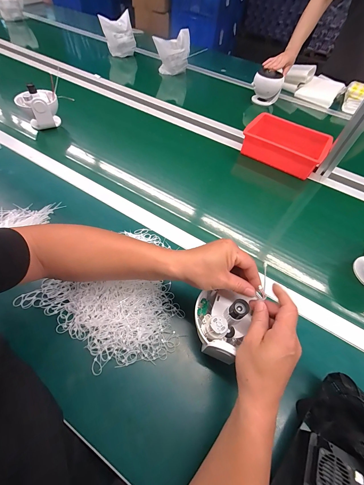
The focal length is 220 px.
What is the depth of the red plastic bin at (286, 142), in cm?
70.7
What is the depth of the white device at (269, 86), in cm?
93.2
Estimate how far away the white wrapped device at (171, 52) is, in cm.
103.6
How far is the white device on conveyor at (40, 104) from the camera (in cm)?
71.0
